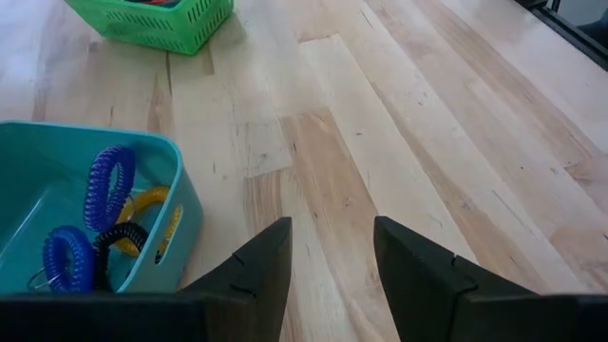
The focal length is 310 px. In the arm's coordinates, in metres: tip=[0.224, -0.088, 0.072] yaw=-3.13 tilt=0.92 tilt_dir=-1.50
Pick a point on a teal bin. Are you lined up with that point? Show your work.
Teal bin: pixel (49, 151)
Where the gripper would land if lowered straight down: (335, 284)
Offset right in the image ≈ -0.191 m
Offset up in the image ≈ 0.082 m
Image right, in the arm's axes = (cos(yaw), sin(yaw)) = (cos(-3.13), sin(-3.13)) = (-1.000, -0.012)
Image up, in the arm's axes = (-sin(yaw), cos(yaw)) = (0.012, -1.000)
Move = offset right · image right + offset up · image up = -0.191 · (-1.000, -0.012) + 0.082 · (0.012, -1.000) = (0.192, -0.080) m
New position = tip + move = (0.224, -0.088) + (0.192, -0.080) = (0.416, -0.168) m
Distance to move = √(0.192² + (-0.080)²) = 0.208 m
Lined up (within 0.02 m)? 0.208 ≥ 0.02, so no
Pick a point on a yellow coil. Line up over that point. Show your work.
Yellow coil: pixel (155, 196)
Where the gripper would land if lowered straight down: (335, 284)
Offset right in the image ≈ -0.122 m
Offset up in the image ≈ 0.059 m
Image right, in the arm's axes = (cos(yaw), sin(yaw)) = (cos(-3.13), sin(-3.13)) = (-1.000, -0.012)
Image up, in the arm's axes = (-sin(yaw), cos(yaw)) = (0.012, -1.000)
Move = offset right · image right + offset up · image up = -0.122 · (-1.000, -0.012) + 0.059 · (0.012, -1.000) = (0.123, -0.058) m
New position = tip + move = (0.224, -0.088) + (0.123, -0.058) = (0.347, -0.146) m
Distance to move = √(0.123² + (-0.058)²) = 0.136 m
Lined up before moving (within 0.02 m)? 0.136 ≥ 0.02, so no
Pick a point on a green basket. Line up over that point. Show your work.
Green basket: pixel (176, 28)
Where the gripper would land if lowered straight down: (335, 284)
Offset right in the image ≈ -0.134 m
Offset up in the image ≈ 0.220 m
Image right, in the arm's axes = (cos(yaw), sin(yaw)) = (cos(-3.13), sin(-3.13)) = (-1.000, -0.012)
Image up, in the arm's axes = (-sin(yaw), cos(yaw)) = (0.012, -1.000)
Move = offset right · image right + offset up · image up = -0.134 · (-1.000, -0.012) + 0.220 · (0.012, -1.000) = (0.137, -0.218) m
New position = tip + move = (0.224, -0.088) + (0.137, -0.218) = (0.361, -0.306) m
Distance to move = √(0.137² + (-0.218)²) = 0.257 m
Lined up before moving (within 0.02 m)? 0.257 ≥ 0.02, so no
